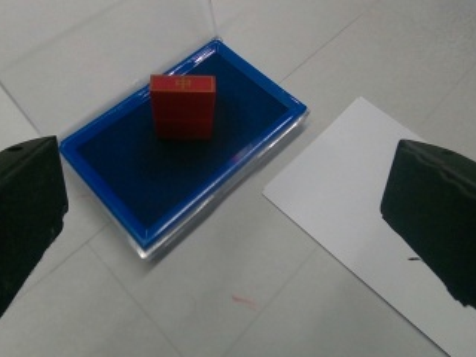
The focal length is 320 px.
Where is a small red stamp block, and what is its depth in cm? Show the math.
Pixel: (182, 104)
Endpoints: (152, 107), (214, 107)
Size in the image = 214 - 152 = 62 px
True size ≈ 3.3 cm
Distance = focal length · true size / size in the image = 320 · 3.3 / 62 = 17.0 cm
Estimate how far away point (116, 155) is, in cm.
18.8
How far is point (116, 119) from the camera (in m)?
0.20
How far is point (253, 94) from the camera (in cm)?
21.0
